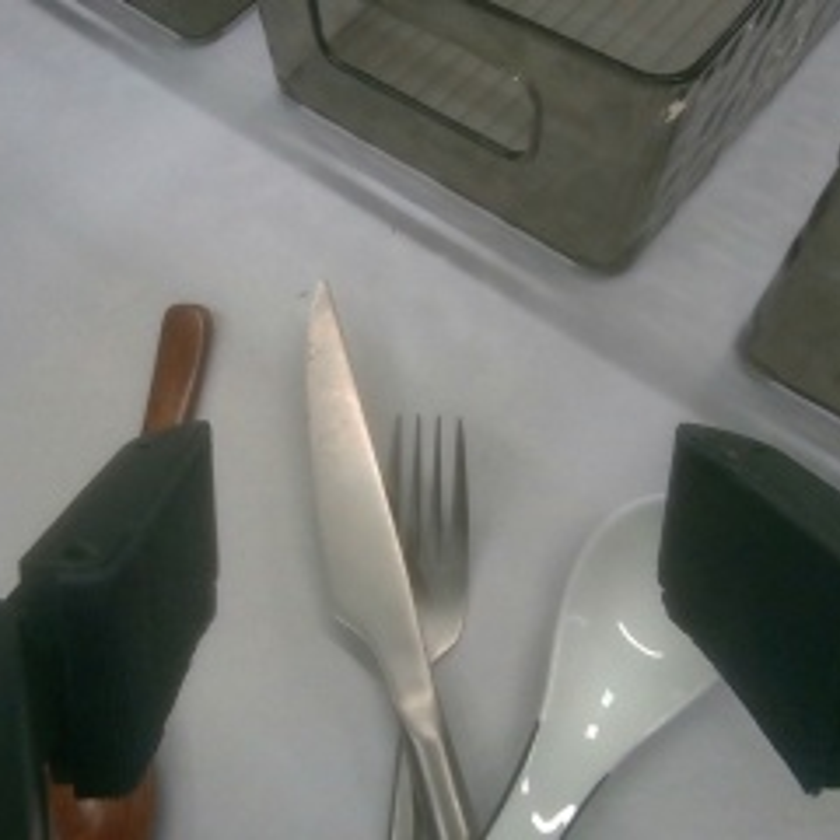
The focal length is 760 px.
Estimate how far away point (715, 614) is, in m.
0.091
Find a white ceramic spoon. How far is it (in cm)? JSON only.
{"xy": [631, 673], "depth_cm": 17.9}
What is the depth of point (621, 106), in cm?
18.1
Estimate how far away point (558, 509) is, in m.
0.210
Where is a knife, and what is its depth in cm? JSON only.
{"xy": [358, 547], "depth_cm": 19.5}
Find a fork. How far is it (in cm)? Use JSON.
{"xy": [428, 516], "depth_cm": 21.2}
